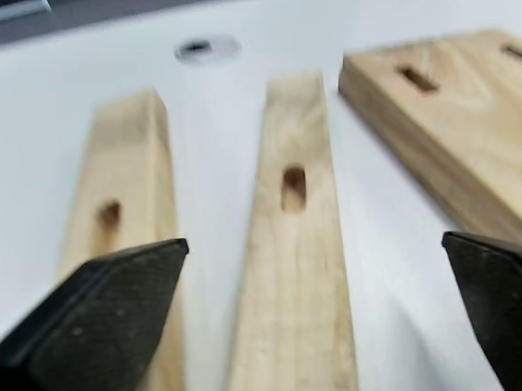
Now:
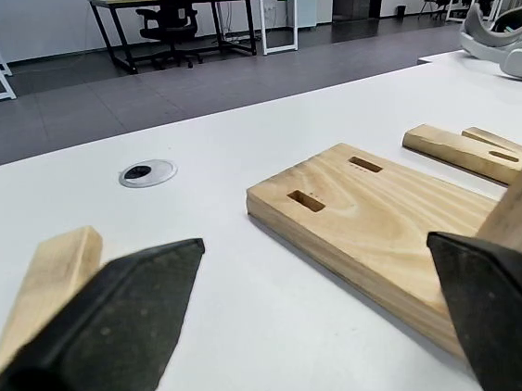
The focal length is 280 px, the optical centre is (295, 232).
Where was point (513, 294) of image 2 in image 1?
on the gripper
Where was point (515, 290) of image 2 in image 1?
on the gripper
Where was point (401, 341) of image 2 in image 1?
out of view
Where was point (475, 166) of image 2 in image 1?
out of view
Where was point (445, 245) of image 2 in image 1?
on the gripper
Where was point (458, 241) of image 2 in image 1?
on the gripper
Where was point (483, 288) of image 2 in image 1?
on the gripper
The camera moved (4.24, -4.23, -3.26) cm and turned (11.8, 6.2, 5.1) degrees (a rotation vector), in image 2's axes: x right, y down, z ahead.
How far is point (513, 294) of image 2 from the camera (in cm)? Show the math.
Same point in image 1: it moves with the camera, so can't triangulate
Depth by eye ≈ 5.8 cm
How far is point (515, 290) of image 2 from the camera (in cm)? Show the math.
Same point in image 1: it moves with the camera, so can't triangulate
Depth by eye ≈ 5.8 cm
